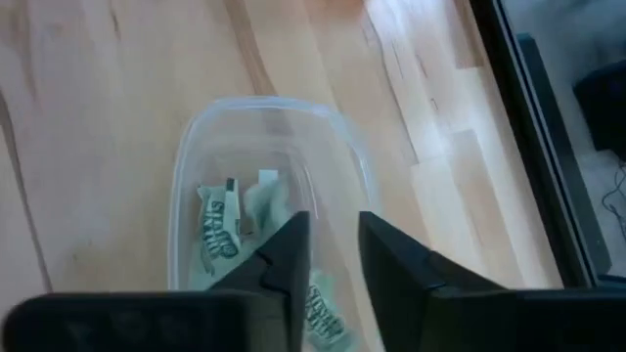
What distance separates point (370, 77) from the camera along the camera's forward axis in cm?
23.6

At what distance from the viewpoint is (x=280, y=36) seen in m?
0.209

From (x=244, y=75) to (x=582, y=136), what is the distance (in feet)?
8.002

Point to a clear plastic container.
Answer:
[196,147]

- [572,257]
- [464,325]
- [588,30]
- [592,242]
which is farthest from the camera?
[588,30]

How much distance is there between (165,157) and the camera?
168mm

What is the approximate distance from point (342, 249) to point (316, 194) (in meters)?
0.039

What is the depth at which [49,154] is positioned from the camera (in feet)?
0.481

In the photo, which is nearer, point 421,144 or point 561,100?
point 421,144

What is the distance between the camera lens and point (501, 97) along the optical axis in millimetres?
298

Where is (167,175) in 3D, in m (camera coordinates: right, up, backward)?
(-0.076, -0.001, -0.167)

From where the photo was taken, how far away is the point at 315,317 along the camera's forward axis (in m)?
0.157

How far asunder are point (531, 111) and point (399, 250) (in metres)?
0.280

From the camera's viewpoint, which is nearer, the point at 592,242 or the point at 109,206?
the point at 109,206

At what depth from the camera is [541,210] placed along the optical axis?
0.292 metres

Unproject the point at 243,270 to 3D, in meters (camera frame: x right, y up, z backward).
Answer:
(-0.015, -0.020, -0.067)

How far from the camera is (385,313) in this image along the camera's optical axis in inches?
3.35

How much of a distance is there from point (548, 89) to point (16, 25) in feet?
7.682
